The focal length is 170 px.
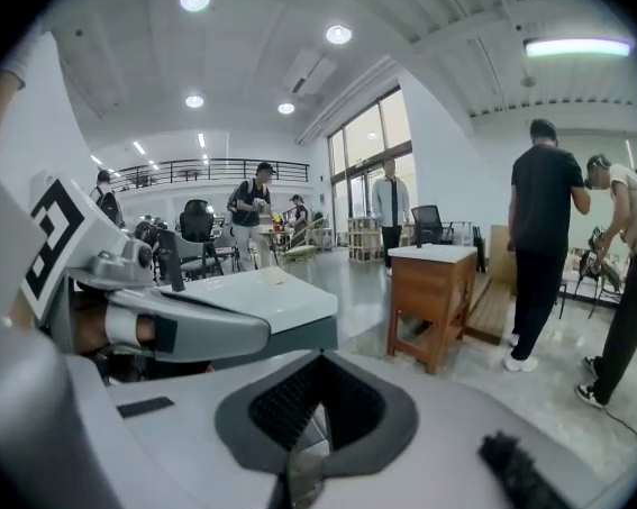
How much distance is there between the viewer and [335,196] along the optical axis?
19.611 feet

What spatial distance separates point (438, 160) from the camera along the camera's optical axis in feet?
8.617

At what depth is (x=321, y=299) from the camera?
0.285 meters

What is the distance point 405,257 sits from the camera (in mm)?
904

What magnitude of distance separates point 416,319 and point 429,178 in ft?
9.723

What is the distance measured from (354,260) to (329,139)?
200.93 inches

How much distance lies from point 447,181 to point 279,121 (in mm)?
6229

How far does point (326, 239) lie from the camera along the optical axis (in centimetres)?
574.4

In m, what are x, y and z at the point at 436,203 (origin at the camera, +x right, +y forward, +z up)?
(2.268, 2.832, 1.018)

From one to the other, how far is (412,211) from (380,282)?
4.453 ft

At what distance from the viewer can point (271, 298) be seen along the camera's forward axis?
0.313 meters

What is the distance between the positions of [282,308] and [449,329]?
140.6 centimetres

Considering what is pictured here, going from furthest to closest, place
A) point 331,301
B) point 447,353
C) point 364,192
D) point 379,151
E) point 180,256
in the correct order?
point 364,192
point 379,151
point 180,256
point 447,353
point 331,301

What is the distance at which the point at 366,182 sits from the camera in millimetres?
4666

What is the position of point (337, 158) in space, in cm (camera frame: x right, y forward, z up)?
(65.6, 566.0, 342.3)

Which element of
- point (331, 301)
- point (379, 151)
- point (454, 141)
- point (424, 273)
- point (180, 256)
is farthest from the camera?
point (379, 151)

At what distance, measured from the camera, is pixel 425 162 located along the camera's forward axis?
112.88 inches

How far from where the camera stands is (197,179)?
503.9 centimetres

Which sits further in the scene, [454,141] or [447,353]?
[454,141]

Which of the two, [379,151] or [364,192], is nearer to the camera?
[379,151]

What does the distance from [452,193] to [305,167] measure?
565.0cm

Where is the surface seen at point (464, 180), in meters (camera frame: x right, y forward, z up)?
(2.548, 2.309, 1.365)

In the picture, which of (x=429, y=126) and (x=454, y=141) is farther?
(x=429, y=126)
